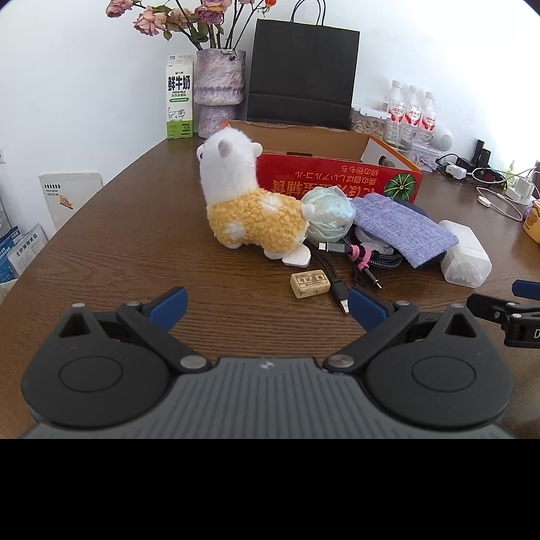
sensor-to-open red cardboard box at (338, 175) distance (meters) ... 0.333
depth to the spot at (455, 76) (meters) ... 0.536
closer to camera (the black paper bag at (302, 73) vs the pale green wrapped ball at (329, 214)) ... pale green wrapped ball
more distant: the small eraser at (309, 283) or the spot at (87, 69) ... spot at (87, 69)
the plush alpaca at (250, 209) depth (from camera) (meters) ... 0.229
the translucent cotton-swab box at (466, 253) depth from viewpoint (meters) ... 0.217
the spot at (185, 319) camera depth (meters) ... 0.186
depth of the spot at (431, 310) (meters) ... 0.203
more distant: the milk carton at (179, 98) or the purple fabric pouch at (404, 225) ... milk carton
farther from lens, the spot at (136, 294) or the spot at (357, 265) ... spot at (357, 265)
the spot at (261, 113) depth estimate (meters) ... 0.571
